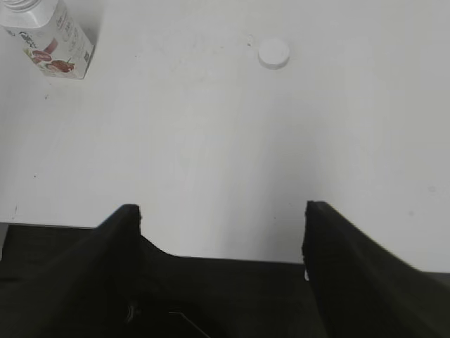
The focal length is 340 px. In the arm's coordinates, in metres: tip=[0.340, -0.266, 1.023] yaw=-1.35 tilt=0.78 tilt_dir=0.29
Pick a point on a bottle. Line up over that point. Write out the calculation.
Bottle: at (52, 39)
Spot straight below the gripper: (236, 264)
Gap right in the picture ≈ -0.199 m
Gap up in the picture ≈ 0.240 m
Picture right, in the arm's axes = (cos(yaw), sin(yaw)) = (cos(-1.35), sin(-1.35)) = (0.219, -0.976)
Picture up, in the arm's axes = (-sin(yaw), cos(yaw)) = (0.976, 0.219)
Move = gap right × picture right + gap up × picture up = -0.199 × (0.219, -0.976) + 0.240 × (0.976, 0.219) = (0.191, 0.247) m
Target = tip + move = (0.340, -0.266) + (0.191, 0.247) = (0.531, -0.019) m
Distance to move = √(0.191² + 0.247²) = 0.312 m
Lined up to begin with (within 0.02 m)? 0.312 ≥ 0.02, so no
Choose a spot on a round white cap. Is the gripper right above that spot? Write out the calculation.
Round white cap: at (274, 49)
Spot straight below the gripper: (236, 264)
Gap right in the picture ≈ 0.054 m
Gap up in the picture ≈ 0.264 m
Picture right, in the arm's axes = (cos(yaw), sin(yaw)) = (cos(-1.35), sin(-1.35)) = (0.219, -0.976)
Picture up, in the arm's axes = (-sin(yaw), cos(yaw)) = (0.976, 0.219)
Move = gap right × picture right + gap up × picture up = 0.054 × (0.219, -0.976) + 0.264 × (0.976, 0.219) = (0.269, 0.005) m
Target = tip + move = (0.340, -0.266) + (0.269, 0.005) = (0.609, -0.261) m
Distance to move = √(0.269² + 0.005²) = 0.269 m
Lined up (within 0.02 m)? 0.269 ≥ 0.02, so no
